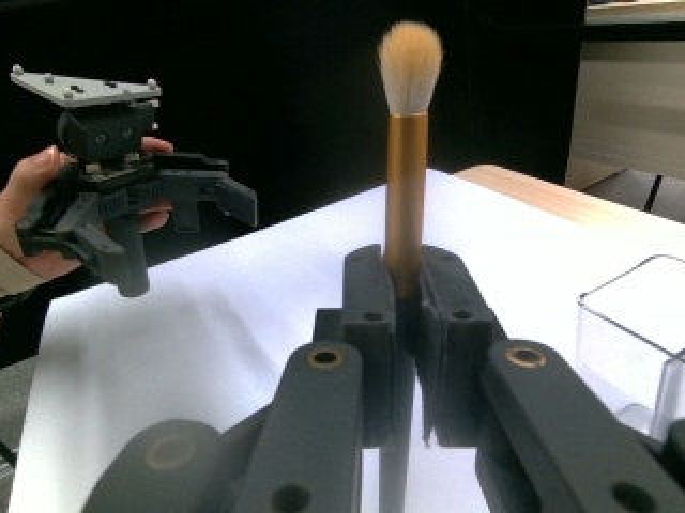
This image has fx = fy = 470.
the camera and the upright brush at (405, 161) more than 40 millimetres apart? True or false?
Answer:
true
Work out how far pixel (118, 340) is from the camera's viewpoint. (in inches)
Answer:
It's roughly 16.8 inches from the lens.
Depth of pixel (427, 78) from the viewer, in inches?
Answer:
Close to 3.4 inches.
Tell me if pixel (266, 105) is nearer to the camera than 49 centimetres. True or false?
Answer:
false
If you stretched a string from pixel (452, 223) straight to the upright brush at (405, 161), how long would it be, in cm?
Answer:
Around 42.0 centimetres, point to point.
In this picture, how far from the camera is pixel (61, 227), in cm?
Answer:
It's about 26.6 centimetres away.
